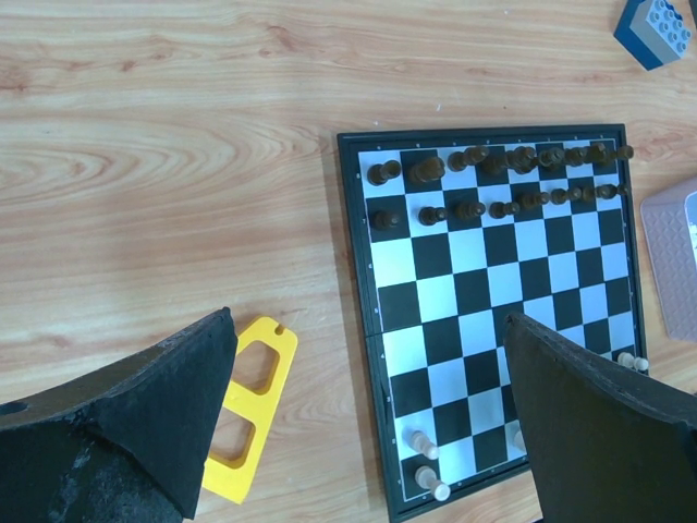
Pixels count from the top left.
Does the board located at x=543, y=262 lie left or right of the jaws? It's right for the board located at x=543, y=262.
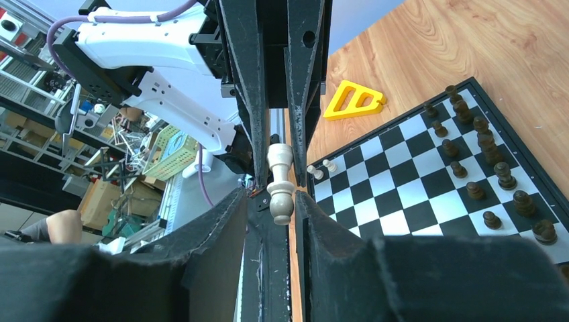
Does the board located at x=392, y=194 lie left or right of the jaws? It's right for the board located at x=392, y=194.
